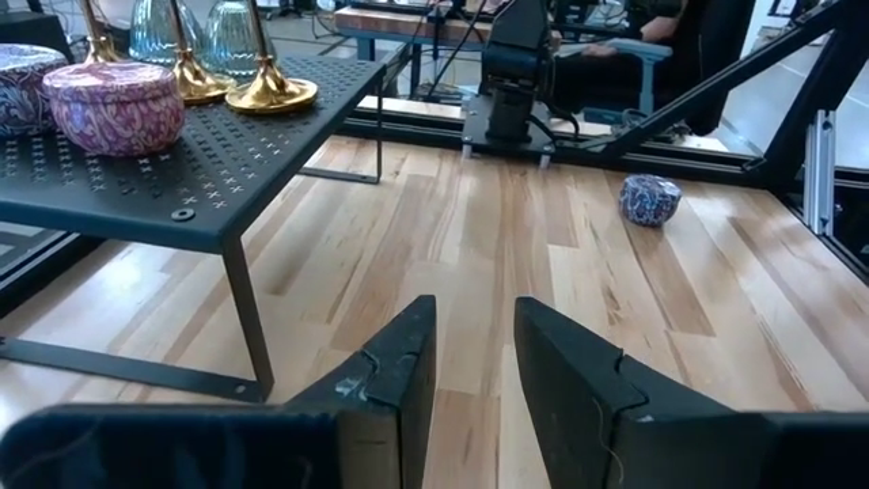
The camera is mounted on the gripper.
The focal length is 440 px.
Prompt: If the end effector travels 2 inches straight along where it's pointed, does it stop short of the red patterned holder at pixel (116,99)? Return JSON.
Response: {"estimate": true}

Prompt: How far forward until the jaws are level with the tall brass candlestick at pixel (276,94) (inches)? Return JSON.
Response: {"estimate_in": 9.4}

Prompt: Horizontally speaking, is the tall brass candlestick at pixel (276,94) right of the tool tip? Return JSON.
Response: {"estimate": false}

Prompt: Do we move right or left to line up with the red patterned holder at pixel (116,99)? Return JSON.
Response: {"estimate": "left"}

